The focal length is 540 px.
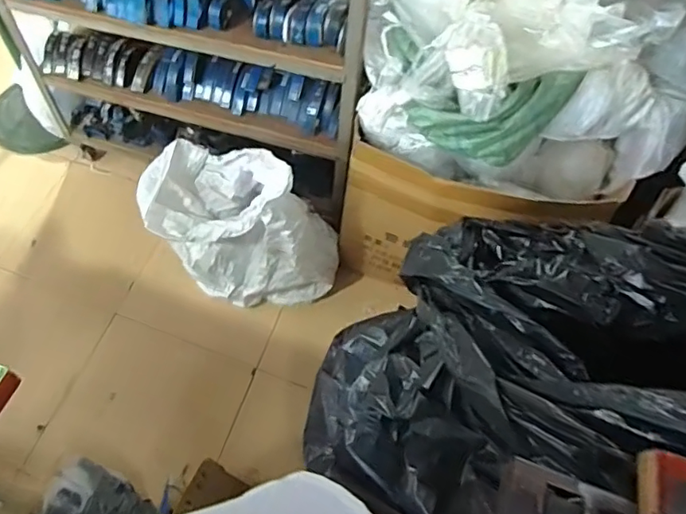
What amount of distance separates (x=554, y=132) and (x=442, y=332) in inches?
26.44

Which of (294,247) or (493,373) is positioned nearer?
(493,373)

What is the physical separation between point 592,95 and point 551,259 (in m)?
0.430

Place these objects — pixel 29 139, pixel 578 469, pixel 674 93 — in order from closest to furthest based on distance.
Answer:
1. pixel 578 469
2. pixel 674 93
3. pixel 29 139

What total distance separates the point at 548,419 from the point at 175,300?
124.7 centimetres

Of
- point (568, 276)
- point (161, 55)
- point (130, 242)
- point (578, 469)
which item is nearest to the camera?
point (578, 469)

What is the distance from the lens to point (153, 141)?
1867 millimetres

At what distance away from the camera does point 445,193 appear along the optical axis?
1.396 m

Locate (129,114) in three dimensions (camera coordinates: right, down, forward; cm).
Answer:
(-77.5, -51.4, 182.6)

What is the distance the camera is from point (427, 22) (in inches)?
44.33

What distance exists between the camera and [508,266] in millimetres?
1010

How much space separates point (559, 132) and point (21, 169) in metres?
1.808

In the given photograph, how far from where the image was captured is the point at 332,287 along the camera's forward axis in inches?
68.79

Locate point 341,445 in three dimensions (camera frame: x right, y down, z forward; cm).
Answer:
(-1.4, 38.0, 115.9)

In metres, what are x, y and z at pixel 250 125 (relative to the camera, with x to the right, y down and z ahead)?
(-0.290, -0.407, 1.610)

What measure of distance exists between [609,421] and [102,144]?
177.5 cm

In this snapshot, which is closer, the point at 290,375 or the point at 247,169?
the point at 247,169

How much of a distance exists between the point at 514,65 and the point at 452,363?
60.1 cm

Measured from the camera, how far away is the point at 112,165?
6.124 feet

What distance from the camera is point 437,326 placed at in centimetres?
88.4

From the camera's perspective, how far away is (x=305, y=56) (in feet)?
4.289

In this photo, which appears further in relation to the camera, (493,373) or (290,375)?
(290,375)

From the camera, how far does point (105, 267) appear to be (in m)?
1.748
